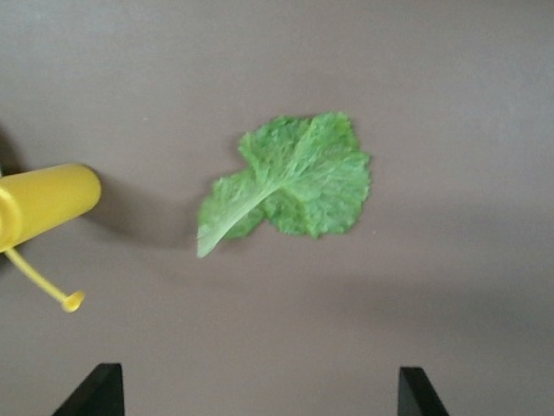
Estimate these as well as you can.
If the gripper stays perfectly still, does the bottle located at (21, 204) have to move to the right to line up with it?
Yes.
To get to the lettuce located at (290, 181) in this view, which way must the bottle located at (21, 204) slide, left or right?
Right.
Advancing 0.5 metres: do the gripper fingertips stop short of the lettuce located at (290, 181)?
No.
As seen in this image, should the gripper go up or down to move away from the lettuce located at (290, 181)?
Down.
